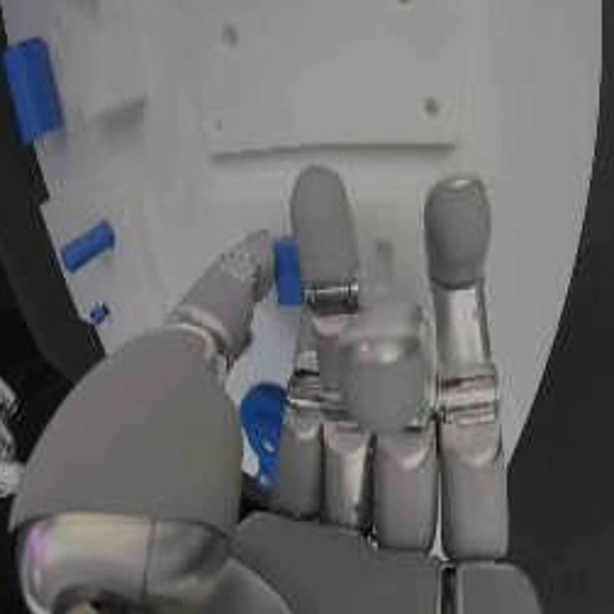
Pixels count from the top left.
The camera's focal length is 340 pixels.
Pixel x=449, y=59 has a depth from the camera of 9 cm.
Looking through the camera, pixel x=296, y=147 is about 14 cm away.
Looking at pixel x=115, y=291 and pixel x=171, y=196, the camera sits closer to pixel x=171, y=196.
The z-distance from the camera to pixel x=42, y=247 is 31 cm.
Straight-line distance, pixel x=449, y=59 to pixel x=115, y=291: 25 cm.
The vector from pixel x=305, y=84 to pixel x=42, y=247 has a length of 37 cm.
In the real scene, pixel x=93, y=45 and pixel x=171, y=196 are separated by 8 cm, point to point.
